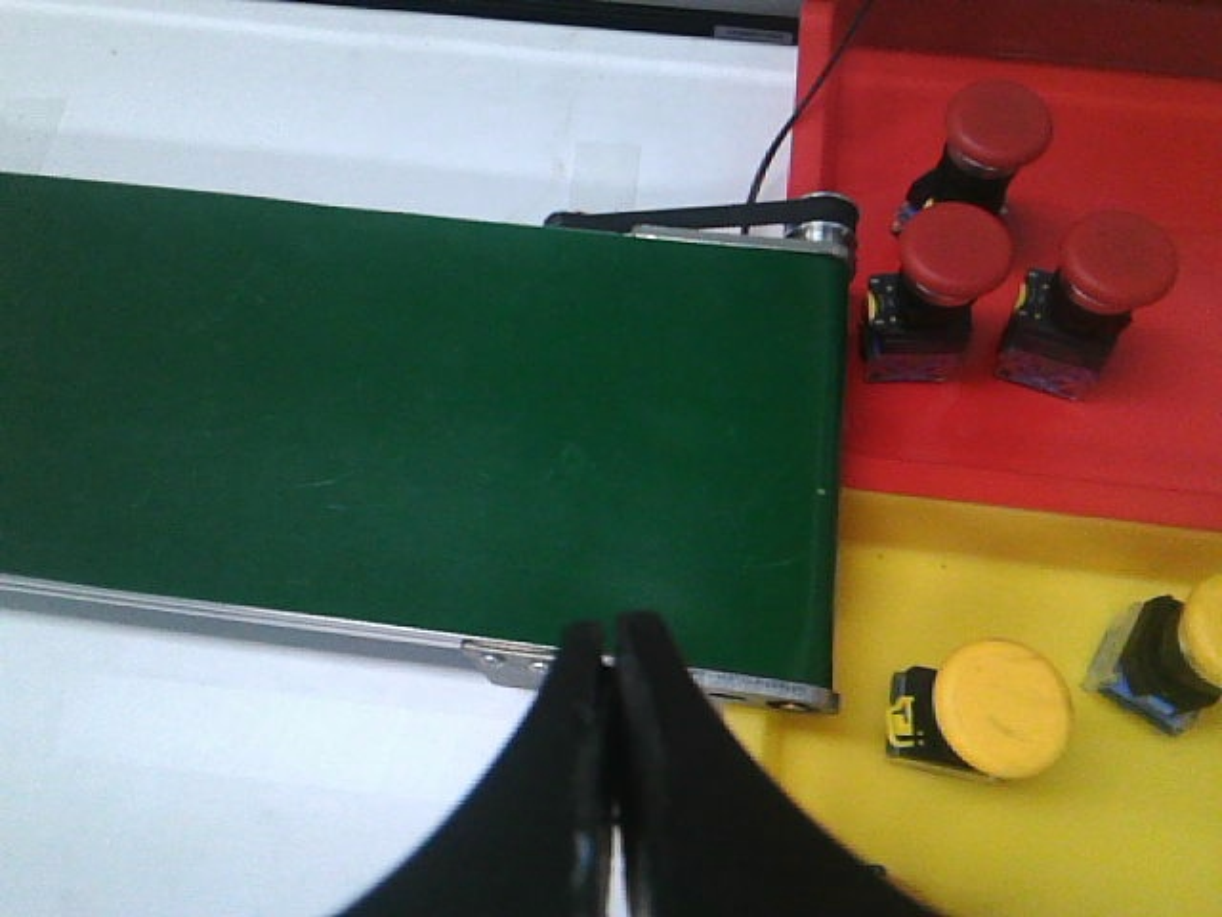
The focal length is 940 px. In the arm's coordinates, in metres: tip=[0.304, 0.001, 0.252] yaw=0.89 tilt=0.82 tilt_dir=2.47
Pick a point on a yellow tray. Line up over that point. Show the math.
Yellow tray: pixel (1114, 835)
Going straight down, the gripper lands at: (639, 832)
Offset right in the image ≈ 0.159 m
Offset up in the image ≈ -0.004 m
Image right, in the arm's axes = (cos(yaw), sin(yaw)) = (cos(0.89), sin(0.89)) = (0.629, 0.777)
Image up, in the arm's axes = (-sin(yaw), cos(yaw)) = (-0.777, 0.629)
Move = offset right × image right + offset up × image up = 0.159 × (0.629, 0.777) + (-0.004) × (-0.777, 0.629) = (0.103, 0.121) m
Target = tip + move = (0.304, 0.001) + (0.103, 0.121) = (0.407, 0.122) m
Length of the move = √(0.103² + 0.121²) = 0.159 m
Lined up to begin with (within 0.02 m)? 0.159 ≥ 0.02, so no
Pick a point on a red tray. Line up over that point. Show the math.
Red tray: pixel (1135, 449)
Going straight down, the gripper lands at: (639, 832)
Offset right in the image ≈ 0.198 m
Offset up in the image ≈ 0.135 m
Image right, in the arm's axes = (cos(yaw), sin(yaw)) = (cos(0.89), sin(0.89)) = (0.629, 0.777)
Image up, in the arm's axes = (-sin(yaw), cos(yaw)) = (-0.777, 0.629)
Move = offset right × image right + offset up × image up = 0.198 × (0.629, 0.777) + 0.135 × (-0.777, 0.629) = (0.020, 0.239) m
Target = tip + move = (0.304, 0.001) + (0.020, 0.239) = (0.324, 0.240) m
Length of the move = √(0.020² + 0.239²) = 0.240 m
Lined up to begin with (within 0.02 m)? 0.240 ≥ 0.02, so no
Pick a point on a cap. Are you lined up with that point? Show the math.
Cap: pixel (1003, 707)
Going straight down, the gripper lands at: (639, 832)
Offset right in the image ≈ 0.102 m
Offset up in the image ≈ 0.025 m
Image right, in the arm's axes = (cos(yaw), sin(yaw)) = (cos(0.89), sin(0.89)) = (0.629, 0.777)
Image up, in the arm's axes = (-sin(yaw), cos(yaw)) = (-0.777, 0.629)
Move = offset right × image right + offset up × image up = 0.102 × (0.629, 0.777) + 0.025 × (-0.777, 0.629) = (0.045, 0.095) m
Target = tip + move = (0.304, 0.001) + (0.045, 0.095) = (0.349, 0.096) m
Length of the move = √(0.045² + 0.095²) = 0.105 m
Lined up (within 0.02 m)? 0.105 ≥ 0.02, so no
